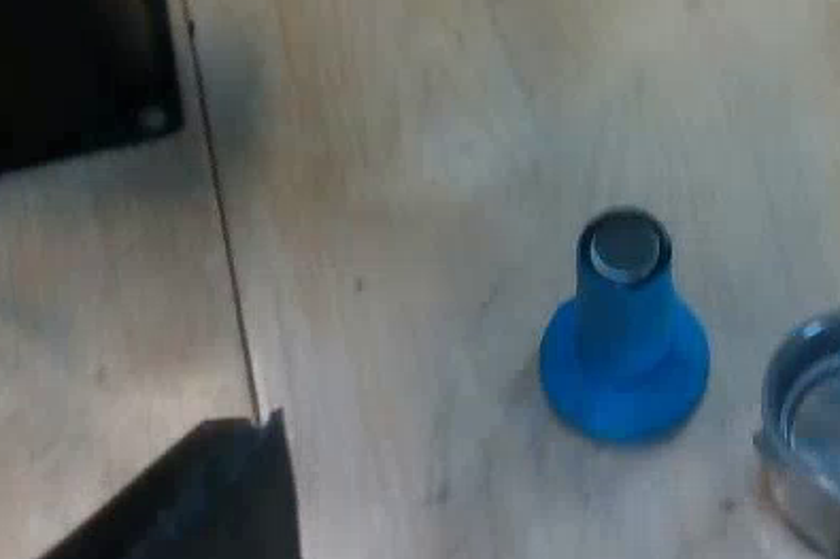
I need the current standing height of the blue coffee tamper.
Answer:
I'd say 0.071 m.
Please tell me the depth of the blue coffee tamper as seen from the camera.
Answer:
Estimated at 0.357 m.
